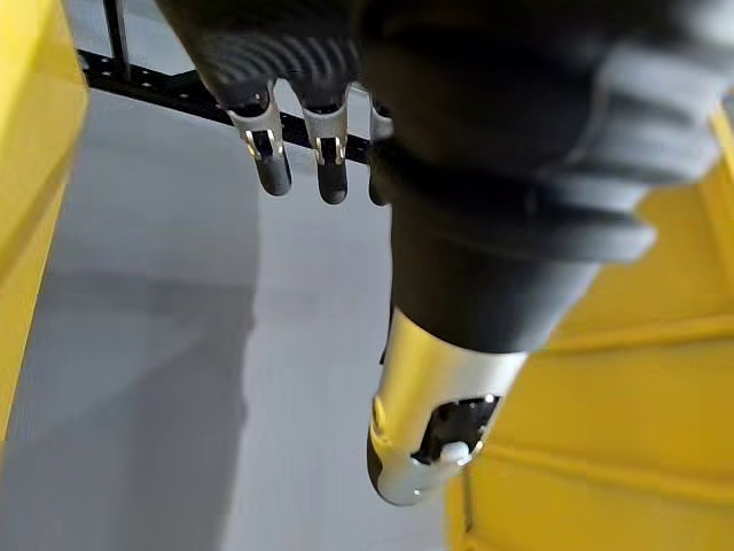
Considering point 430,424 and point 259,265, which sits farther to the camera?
point 259,265

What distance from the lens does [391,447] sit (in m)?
0.094

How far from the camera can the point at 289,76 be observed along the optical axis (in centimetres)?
7.1

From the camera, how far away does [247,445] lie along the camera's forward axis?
2.305ft

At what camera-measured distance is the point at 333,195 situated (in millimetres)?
168

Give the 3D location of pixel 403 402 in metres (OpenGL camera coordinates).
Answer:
(0.007, -0.028, -0.083)

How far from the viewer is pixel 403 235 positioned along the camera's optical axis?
0.210ft

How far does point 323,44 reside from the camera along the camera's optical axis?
0.061m

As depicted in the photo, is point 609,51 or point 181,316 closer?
point 609,51

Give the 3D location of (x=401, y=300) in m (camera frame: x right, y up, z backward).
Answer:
(0.005, -0.003, -0.072)

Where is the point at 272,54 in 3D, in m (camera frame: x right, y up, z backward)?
(-0.019, 0.043, -0.066)

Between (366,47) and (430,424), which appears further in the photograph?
(430,424)

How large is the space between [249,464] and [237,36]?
784mm

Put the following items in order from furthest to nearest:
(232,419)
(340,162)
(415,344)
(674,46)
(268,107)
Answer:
(232,419), (340,162), (268,107), (415,344), (674,46)

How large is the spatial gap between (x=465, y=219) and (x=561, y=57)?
0.073ft

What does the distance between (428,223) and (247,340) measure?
30.36 inches

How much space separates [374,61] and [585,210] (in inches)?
1.52

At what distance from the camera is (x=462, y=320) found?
64 millimetres

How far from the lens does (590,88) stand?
42mm

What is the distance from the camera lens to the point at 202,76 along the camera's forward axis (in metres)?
0.077

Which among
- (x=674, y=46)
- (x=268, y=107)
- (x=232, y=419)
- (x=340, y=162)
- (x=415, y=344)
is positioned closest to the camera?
(x=674, y=46)

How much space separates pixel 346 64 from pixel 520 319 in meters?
0.056

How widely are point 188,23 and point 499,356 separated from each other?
0.084 m
